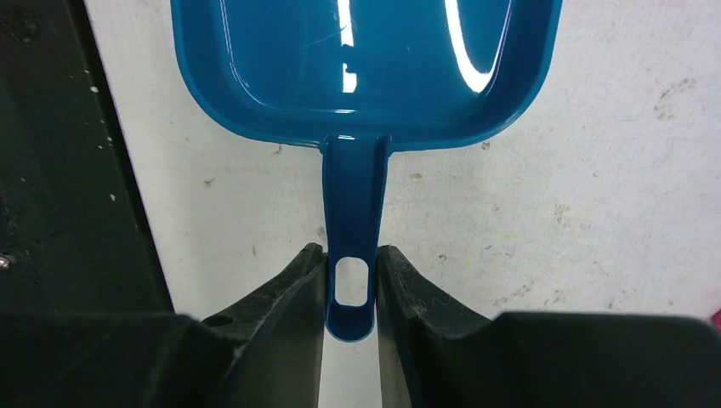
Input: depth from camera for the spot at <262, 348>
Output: The camera is 51 millimetres from the spot at <262, 348>.
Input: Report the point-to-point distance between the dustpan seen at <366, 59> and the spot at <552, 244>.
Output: It's about 188 millimetres.
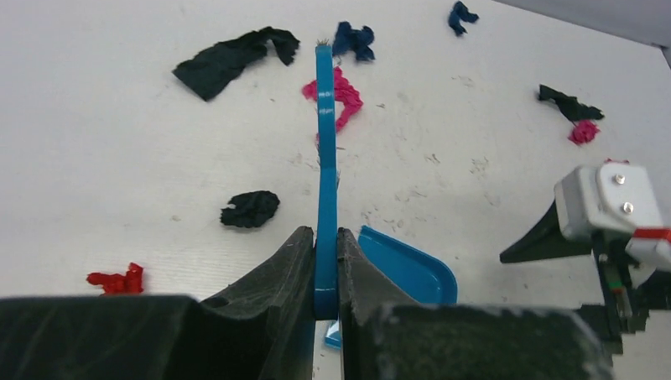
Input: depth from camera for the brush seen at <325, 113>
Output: The camera is 161 millimetres from the brush seen at <325, 113>.
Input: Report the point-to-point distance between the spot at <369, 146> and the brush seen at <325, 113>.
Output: It's about 287 millimetres.
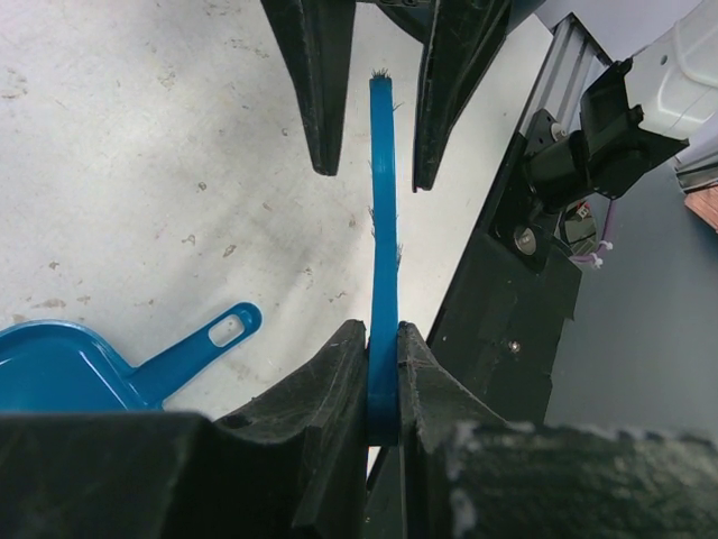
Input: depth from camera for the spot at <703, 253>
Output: The camera is 672 millimetres from the spot at <703, 253>.
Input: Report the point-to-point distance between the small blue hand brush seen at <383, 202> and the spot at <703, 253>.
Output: It's about 720 millimetres.
